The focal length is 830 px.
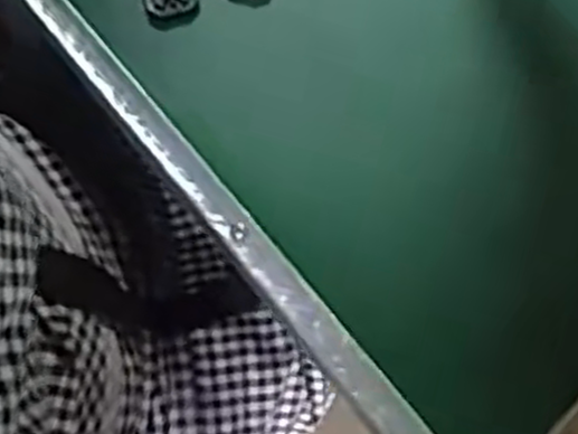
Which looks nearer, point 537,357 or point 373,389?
point 373,389

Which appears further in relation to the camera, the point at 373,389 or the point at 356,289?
the point at 356,289

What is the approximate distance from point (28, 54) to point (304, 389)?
0.279 metres

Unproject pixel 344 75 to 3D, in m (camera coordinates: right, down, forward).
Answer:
(0.035, -0.085, 0.499)

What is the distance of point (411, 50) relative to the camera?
1.592 ft

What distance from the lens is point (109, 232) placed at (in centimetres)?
51.9

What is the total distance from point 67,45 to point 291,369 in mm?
241

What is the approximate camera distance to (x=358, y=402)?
389 millimetres

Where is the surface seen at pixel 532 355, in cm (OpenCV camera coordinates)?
(14.8, 8.4, 49.1)

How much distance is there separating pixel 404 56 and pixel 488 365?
19.5cm

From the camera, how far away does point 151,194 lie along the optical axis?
1.922ft

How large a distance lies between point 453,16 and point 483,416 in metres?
0.242

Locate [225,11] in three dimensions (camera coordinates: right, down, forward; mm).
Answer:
(-34, -116, 479)

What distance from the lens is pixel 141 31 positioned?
0.474m

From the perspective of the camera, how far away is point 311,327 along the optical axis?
1.317 feet

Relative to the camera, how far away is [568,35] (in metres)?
0.454

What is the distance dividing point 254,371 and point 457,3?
10.37 inches

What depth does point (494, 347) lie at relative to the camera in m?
0.502

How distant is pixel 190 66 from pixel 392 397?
0.741ft

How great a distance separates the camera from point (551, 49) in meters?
0.459
